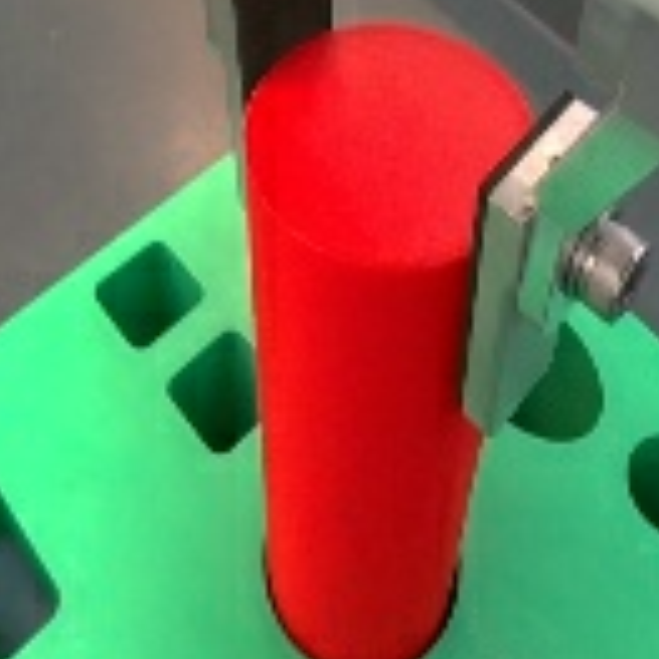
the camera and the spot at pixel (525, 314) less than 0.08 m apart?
No.

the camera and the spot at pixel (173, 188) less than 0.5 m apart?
Yes.

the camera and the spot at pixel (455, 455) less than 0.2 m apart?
Yes.

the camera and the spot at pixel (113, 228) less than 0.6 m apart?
Yes.

